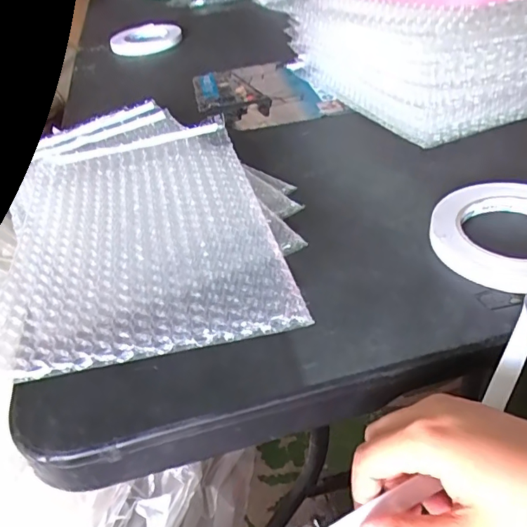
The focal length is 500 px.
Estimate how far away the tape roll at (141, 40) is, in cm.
87.4
